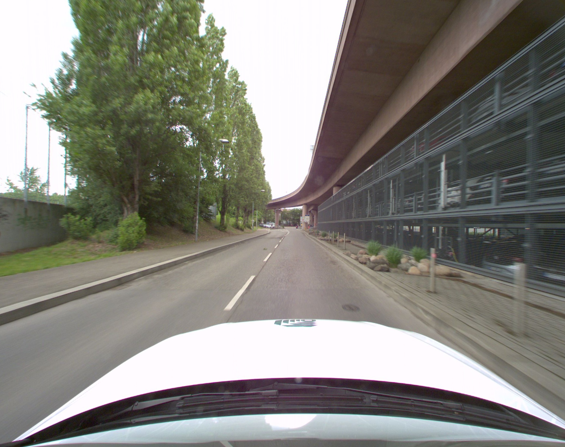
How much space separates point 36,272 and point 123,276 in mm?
2696

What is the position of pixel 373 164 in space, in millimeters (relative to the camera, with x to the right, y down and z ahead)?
(6677, -4248, 18323)

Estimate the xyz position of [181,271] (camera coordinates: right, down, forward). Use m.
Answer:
(-3.30, 1.55, 8.52)

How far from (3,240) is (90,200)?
6696mm

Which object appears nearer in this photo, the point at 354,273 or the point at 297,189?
the point at 354,273

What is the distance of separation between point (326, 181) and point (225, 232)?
27099mm

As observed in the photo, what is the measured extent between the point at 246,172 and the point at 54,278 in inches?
1228

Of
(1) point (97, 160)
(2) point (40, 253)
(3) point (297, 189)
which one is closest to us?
(2) point (40, 253)

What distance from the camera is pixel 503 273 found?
6594mm

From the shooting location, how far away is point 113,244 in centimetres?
1451

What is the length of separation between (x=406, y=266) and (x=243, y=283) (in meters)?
5.19

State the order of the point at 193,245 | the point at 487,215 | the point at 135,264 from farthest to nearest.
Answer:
the point at 193,245, the point at 135,264, the point at 487,215

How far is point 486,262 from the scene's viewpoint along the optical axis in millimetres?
7228

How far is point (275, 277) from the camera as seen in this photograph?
23.9 ft

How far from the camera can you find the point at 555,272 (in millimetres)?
5784

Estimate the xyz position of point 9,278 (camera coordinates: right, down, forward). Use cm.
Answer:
(-675, 135, 660)

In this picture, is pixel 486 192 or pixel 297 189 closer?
pixel 486 192

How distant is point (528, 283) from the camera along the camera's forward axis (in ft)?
19.4

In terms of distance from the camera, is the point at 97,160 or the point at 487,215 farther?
the point at 97,160

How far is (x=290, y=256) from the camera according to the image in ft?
39.8

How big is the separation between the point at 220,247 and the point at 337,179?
27901 mm

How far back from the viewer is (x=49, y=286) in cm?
563

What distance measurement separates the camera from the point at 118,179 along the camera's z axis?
14.8m
